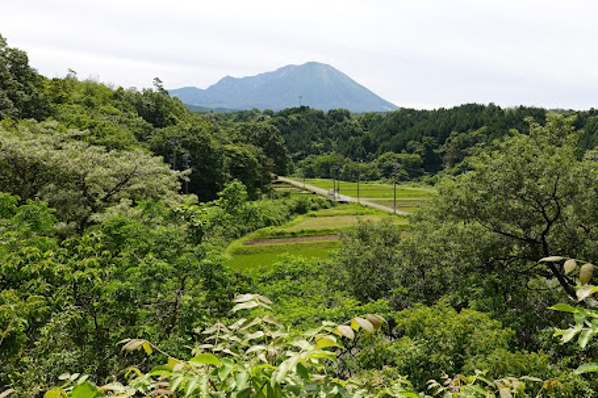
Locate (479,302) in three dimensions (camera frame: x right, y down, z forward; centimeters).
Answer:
(523, 300, 1128)

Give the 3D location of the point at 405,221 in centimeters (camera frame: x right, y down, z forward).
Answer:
(1070, 220, 3911)

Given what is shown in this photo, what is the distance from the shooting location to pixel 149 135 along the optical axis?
4444cm

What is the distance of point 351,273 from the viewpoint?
16126 millimetres

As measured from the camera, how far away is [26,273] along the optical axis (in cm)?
725

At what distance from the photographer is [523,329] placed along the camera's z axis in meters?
10.9

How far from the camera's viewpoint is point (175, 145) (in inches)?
1651

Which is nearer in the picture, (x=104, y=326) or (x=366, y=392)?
(x=366, y=392)

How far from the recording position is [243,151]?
49223 mm

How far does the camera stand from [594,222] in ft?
35.9

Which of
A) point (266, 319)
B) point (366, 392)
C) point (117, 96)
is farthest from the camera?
point (117, 96)

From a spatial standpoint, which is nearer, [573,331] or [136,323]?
[573,331]

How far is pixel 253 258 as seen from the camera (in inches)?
1168

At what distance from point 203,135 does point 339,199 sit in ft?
69.6

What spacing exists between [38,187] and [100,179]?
2.07 m

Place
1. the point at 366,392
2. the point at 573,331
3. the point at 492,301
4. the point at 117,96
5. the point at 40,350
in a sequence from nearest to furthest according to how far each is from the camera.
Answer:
the point at 573,331, the point at 366,392, the point at 40,350, the point at 492,301, the point at 117,96

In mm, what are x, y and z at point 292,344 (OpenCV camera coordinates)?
(-18, 606, 1736)

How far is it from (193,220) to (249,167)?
138 feet

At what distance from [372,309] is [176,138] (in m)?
36.4

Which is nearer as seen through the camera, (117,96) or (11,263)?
(11,263)

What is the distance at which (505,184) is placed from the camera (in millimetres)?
11732

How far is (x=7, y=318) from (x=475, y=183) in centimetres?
1183

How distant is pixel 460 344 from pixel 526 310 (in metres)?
4.53
